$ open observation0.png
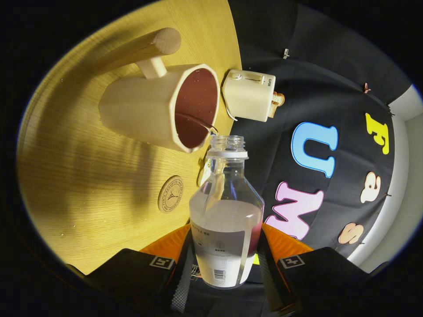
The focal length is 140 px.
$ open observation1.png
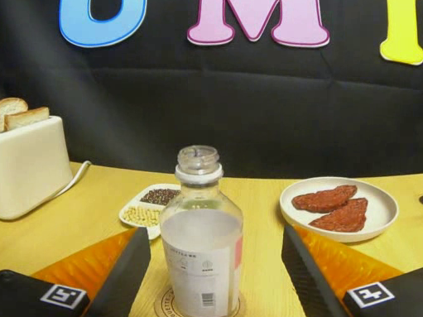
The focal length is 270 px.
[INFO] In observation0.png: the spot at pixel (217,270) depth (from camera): 9 centimeters
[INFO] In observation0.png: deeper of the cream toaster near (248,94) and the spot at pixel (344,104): the spot at pixel (344,104)
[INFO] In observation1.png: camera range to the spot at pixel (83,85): 66 centimeters
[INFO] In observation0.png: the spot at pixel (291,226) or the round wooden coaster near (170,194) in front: the round wooden coaster near (170,194)
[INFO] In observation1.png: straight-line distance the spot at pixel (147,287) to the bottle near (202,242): 14 centimeters
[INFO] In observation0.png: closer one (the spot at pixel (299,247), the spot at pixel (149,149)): the spot at pixel (299,247)
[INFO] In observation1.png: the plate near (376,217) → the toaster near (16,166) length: 59 centimeters
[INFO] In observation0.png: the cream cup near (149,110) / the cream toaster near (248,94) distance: 38 centimeters
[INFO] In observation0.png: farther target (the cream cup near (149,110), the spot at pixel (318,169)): the spot at pixel (318,169)
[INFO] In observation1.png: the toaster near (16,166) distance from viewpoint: 37 centimeters
